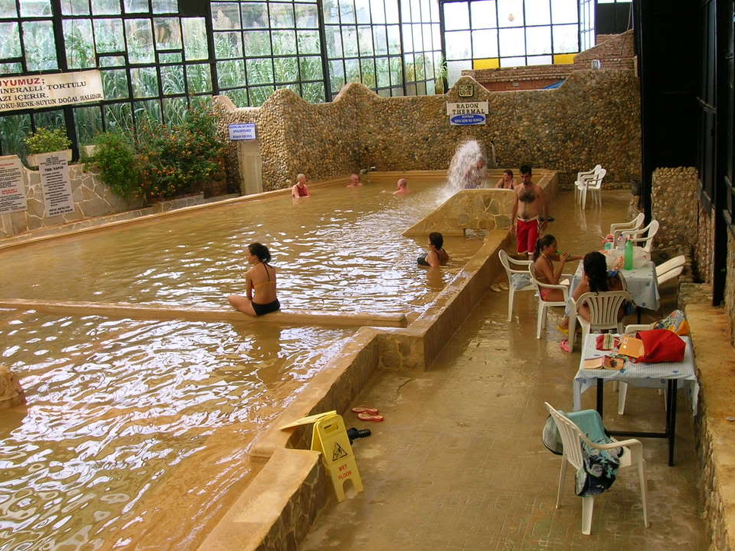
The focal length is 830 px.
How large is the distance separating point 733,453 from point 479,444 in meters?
1.96

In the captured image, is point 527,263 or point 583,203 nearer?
point 527,263

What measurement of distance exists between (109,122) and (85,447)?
51.2 feet

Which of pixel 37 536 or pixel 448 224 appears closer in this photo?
pixel 37 536

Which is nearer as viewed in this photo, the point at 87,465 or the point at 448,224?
the point at 87,465

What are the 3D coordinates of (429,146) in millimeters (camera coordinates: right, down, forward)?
(1734, -3628, 23296)

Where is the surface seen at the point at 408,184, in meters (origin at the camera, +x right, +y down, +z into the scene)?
(1.11, -2.45, 22.34)

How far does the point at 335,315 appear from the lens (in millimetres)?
9358

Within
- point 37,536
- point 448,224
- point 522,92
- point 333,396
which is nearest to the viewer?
point 37,536

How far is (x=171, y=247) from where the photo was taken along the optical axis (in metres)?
15.2

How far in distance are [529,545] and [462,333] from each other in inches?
174

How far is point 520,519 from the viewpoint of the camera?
524cm

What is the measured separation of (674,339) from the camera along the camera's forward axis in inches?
229

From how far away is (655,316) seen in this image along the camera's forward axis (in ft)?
30.1

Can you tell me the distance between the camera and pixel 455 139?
22.8 metres

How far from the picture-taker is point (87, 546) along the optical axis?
17.4 ft

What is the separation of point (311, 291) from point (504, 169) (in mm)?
11995

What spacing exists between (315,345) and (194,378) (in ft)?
4.57

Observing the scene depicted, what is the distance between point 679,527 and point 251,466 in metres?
2.88

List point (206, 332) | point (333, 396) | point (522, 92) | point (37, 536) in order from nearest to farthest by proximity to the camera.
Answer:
point (37, 536) → point (333, 396) → point (206, 332) → point (522, 92)

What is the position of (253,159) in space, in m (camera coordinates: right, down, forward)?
(-3.17, -3.22, 23.01)

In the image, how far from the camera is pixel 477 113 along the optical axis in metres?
22.3

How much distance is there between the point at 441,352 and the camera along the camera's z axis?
8.61 meters
